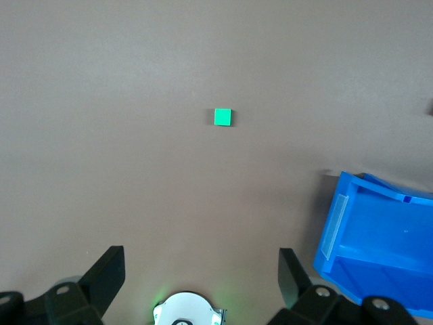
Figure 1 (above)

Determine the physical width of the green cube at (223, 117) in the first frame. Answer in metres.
Approximately 0.038 metres
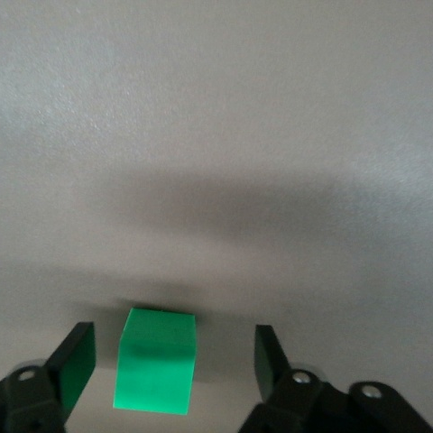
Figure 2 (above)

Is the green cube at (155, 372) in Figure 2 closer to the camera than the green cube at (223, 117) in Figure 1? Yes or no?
Yes
